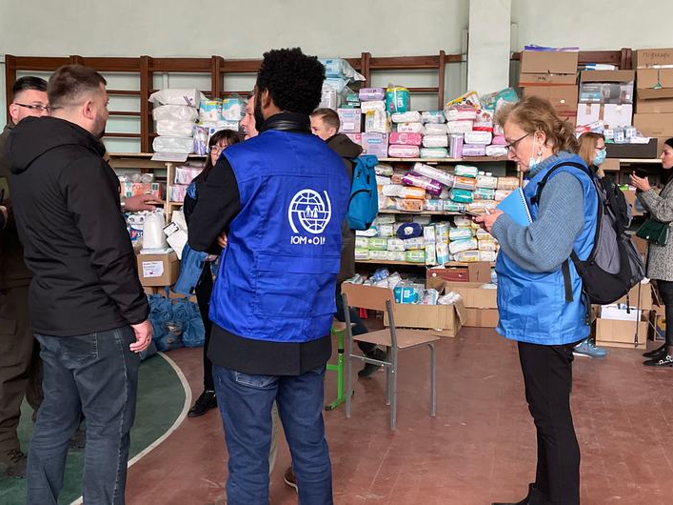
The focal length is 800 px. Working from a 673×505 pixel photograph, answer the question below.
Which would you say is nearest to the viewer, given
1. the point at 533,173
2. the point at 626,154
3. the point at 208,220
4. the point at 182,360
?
the point at 208,220

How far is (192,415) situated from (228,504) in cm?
186

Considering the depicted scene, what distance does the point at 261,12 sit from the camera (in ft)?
26.5

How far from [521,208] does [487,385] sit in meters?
2.48

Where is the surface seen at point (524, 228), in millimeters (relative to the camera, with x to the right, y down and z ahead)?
(613, -79, 2612)

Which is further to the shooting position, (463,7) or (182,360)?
(463,7)

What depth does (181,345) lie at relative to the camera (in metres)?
5.79

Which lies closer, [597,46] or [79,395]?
[79,395]

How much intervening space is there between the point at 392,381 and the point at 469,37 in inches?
167

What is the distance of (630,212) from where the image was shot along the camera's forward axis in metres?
5.80

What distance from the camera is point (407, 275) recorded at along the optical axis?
7.56 metres

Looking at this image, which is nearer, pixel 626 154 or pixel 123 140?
pixel 626 154

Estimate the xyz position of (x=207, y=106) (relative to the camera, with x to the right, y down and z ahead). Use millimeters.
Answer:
(-1206, -1361, 7456)

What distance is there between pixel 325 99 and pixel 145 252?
79.9 inches

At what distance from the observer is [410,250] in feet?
23.3

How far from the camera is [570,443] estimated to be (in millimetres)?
2725

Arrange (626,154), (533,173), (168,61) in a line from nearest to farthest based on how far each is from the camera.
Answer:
(533,173) < (626,154) < (168,61)

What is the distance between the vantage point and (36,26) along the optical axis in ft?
27.8

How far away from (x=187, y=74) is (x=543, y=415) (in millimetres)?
6459

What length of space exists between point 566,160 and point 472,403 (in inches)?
88.9

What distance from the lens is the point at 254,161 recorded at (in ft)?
7.02

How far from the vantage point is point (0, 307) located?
3265 millimetres

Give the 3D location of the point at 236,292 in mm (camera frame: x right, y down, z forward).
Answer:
(-277, 110, 2221)
